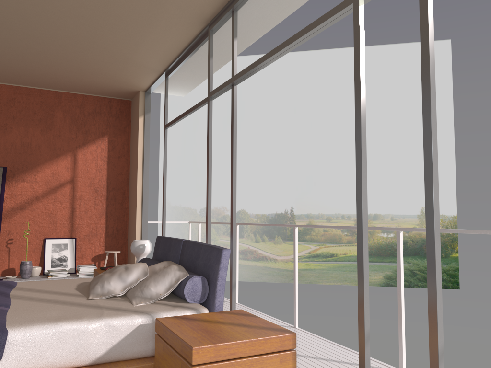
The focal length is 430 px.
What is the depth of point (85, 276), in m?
6.401
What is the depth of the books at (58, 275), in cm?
626.3
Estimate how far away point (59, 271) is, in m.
6.250
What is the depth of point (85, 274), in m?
6.408
